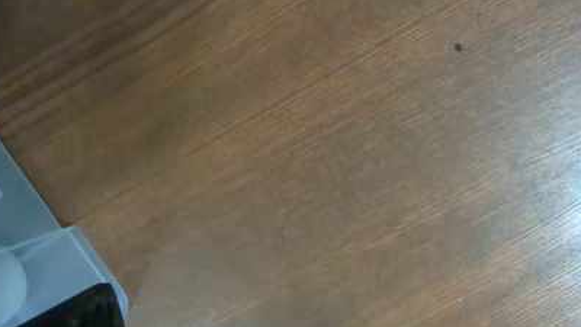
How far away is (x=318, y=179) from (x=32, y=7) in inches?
8.25

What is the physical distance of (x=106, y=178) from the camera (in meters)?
0.324

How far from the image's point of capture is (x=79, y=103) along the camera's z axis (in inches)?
12.49

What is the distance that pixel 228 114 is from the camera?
0.986ft

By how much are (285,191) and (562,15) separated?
7.77 inches

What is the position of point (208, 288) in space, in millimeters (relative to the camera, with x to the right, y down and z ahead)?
(-53, 83, 327)

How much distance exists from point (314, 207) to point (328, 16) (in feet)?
0.388

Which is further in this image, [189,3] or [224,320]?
[224,320]

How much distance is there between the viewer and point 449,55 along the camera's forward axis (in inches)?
10.57

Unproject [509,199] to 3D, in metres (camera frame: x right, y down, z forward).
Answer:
(0.135, 0.023, 0.278)

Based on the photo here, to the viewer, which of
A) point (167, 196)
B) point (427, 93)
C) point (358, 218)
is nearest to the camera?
point (427, 93)

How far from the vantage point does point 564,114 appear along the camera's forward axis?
0.262 metres

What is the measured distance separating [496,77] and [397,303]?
156 millimetres

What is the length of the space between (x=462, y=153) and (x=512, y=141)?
0.100 feet

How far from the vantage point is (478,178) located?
27.9cm

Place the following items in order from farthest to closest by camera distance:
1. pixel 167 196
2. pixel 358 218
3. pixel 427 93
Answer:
pixel 167 196, pixel 358 218, pixel 427 93

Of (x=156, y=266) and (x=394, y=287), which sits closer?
(x=394, y=287)

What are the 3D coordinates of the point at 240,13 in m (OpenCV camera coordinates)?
(-0.030, -0.091, 0.287)

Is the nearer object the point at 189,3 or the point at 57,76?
the point at 189,3

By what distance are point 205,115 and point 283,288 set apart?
0.404 feet

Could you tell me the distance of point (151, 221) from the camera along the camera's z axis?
0.325 meters

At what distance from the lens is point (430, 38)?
269 millimetres

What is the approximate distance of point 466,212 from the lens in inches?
11.22
